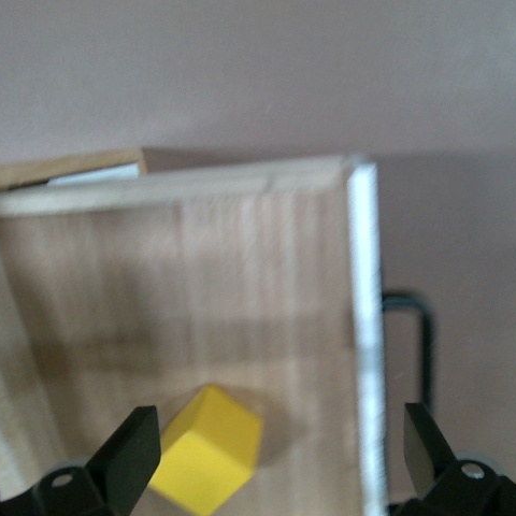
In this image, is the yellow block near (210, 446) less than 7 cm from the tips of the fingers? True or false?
False
